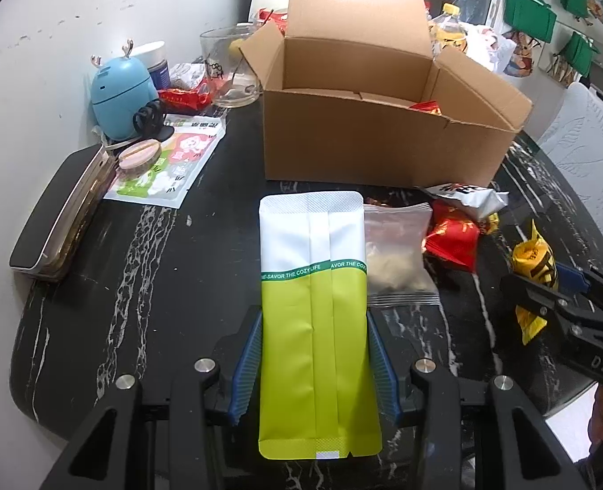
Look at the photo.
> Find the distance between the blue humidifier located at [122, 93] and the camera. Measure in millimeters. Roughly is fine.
226 millimetres
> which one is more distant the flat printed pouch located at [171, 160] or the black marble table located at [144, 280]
The flat printed pouch
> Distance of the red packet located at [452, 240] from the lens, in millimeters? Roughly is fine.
170 millimetres
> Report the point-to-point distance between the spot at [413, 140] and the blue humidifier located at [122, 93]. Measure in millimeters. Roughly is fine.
309 millimetres
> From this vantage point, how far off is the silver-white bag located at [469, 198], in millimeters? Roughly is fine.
177 millimetres
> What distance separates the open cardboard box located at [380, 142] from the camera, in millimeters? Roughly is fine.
202 millimetres
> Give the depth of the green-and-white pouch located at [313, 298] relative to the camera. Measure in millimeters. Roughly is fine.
115 millimetres
